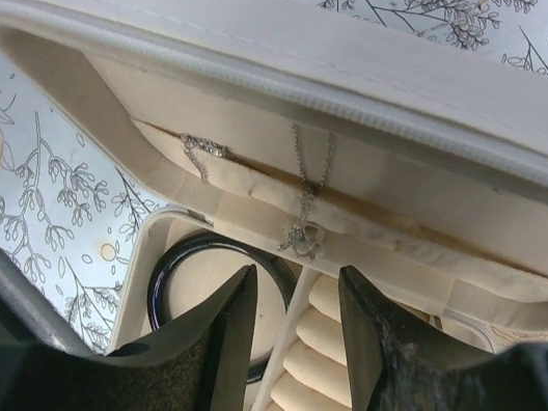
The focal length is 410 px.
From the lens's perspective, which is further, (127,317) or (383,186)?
(127,317)

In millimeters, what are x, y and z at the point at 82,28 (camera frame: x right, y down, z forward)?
(-32, -30, 72)

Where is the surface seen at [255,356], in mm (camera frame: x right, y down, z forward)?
(-9, 74, 195)

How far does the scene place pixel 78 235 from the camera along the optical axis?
0.219 metres

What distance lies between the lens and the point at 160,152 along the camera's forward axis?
159 millimetres

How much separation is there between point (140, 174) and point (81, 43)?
0.087 m

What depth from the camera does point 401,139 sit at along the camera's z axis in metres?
0.060

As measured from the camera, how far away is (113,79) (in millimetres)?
116

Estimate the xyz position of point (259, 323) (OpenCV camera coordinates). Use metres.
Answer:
(-0.007, 0.056, 0.193)

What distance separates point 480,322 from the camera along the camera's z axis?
148mm

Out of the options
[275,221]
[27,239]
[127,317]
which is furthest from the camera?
[27,239]

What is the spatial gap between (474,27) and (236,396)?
0.162 m

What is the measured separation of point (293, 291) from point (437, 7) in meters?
0.133

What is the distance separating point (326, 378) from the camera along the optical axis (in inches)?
6.48

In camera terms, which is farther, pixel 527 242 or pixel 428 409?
pixel 527 242

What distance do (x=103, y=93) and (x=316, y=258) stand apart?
0.091 m

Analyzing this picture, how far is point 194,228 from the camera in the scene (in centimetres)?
19.4

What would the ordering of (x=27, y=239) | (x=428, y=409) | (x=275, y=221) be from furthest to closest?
(x=27, y=239) > (x=275, y=221) > (x=428, y=409)

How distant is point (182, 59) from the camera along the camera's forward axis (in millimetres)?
66

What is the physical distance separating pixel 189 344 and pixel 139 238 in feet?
0.364

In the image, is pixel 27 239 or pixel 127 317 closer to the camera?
pixel 127 317

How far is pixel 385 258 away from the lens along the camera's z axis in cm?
15.2
